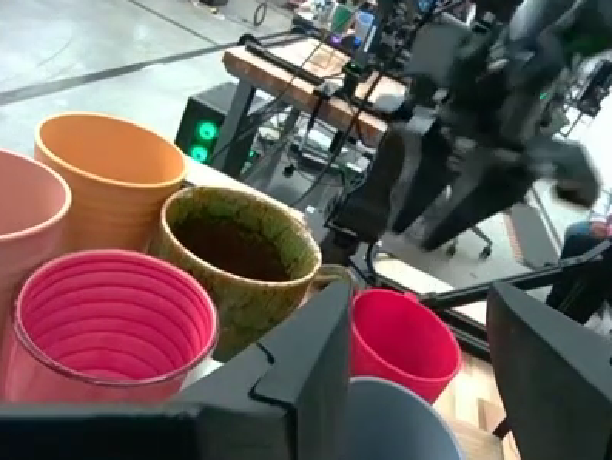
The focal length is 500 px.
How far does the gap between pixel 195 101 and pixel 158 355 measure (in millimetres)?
2147

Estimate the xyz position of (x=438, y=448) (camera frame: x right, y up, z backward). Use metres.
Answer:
(0.074, -0.122, -0.271)

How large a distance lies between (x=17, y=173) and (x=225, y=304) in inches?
4.84

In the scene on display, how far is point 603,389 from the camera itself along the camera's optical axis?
0.187 feet

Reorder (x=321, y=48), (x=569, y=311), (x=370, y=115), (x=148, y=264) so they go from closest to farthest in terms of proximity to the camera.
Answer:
(x=148, y=264) → (x=569, y=311) → (x=370, y=115) → (x=321, y=48)

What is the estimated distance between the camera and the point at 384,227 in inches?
28.85

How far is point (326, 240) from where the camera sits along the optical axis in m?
0.76

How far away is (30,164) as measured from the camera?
0.27 metres

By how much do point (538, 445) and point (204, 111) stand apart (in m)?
2.32

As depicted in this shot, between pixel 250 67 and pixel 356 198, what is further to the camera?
pixel 250 67

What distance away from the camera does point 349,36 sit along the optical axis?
2274 millimetres

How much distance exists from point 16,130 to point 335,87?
1639mm

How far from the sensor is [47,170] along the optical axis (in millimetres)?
271

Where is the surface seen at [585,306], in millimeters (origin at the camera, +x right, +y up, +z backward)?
(415, -115, -692)

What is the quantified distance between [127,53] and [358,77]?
8.691 feet

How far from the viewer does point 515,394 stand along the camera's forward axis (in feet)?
0.27

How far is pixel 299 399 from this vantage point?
61 mm

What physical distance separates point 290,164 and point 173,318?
277.1cm

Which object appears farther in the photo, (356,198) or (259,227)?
(356,198)

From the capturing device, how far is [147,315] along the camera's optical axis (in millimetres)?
286

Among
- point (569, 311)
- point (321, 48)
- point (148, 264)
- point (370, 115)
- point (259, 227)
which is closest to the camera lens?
point (148, 264)

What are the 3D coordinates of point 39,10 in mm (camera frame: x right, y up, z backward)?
(-1948, 1630, -3973)
